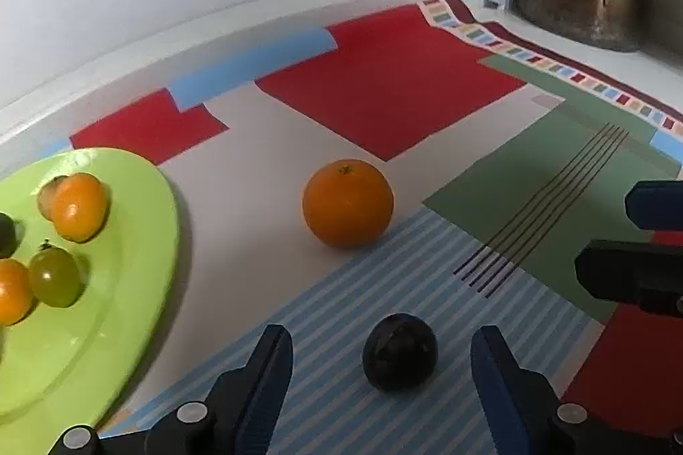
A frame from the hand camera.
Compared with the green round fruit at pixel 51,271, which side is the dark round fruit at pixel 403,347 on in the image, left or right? right
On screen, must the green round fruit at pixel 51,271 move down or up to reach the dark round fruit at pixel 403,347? down
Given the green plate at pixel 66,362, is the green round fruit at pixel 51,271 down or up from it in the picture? up
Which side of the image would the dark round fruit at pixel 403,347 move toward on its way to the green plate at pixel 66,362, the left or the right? left
